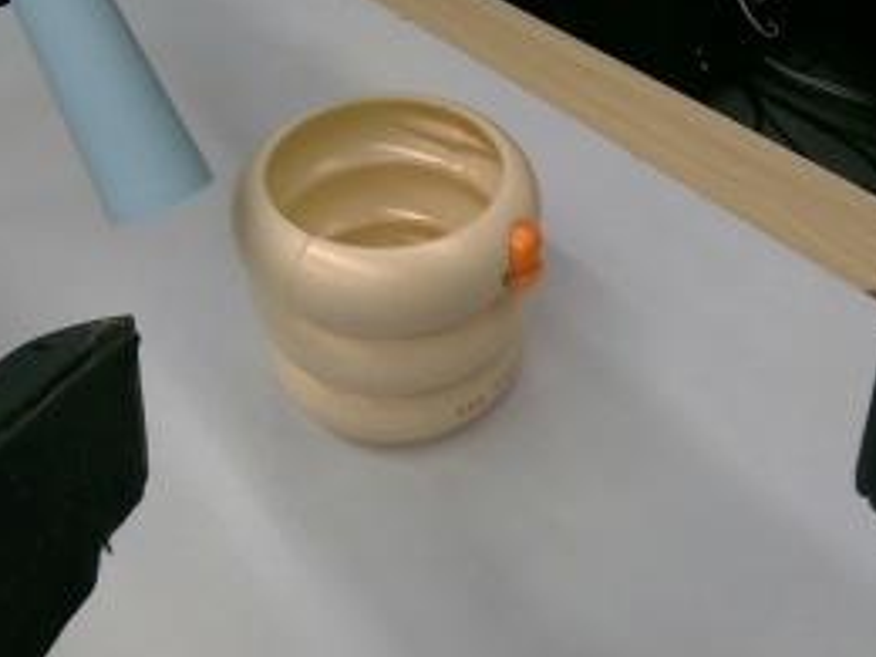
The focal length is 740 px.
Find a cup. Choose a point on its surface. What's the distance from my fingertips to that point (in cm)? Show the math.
Where the fingertips would meet: at (485, 328), depth: about 11.2 cm
Cup: at (389, 301), depth: about 21.9 cm
Forward = object depth - fingertip depth = 21.9 - 11.2 = 10.7 cm
Right of the fingertips: about -2.0 cm
Down from the fingertips: about -0.2 cm
Distance = sqrt(forward^2 + right^2 + down^2) = sqrt(10.7^2 + (-2.0)^2 + (-0.2)^2) = 10.9 cm
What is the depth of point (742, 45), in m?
1.54
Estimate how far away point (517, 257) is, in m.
0.23
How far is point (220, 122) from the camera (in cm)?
42.0
